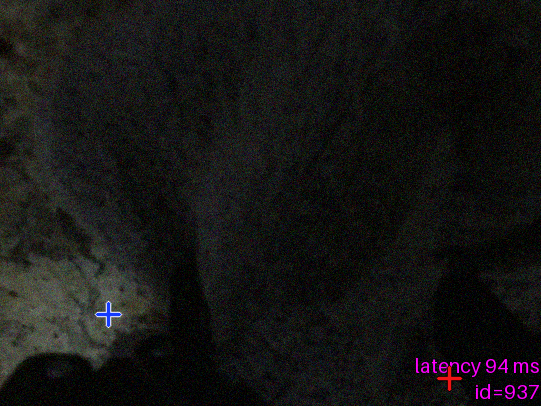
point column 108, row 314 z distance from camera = 8 inches.
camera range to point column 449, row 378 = 7 inches.
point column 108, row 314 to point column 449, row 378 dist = 4 inches.
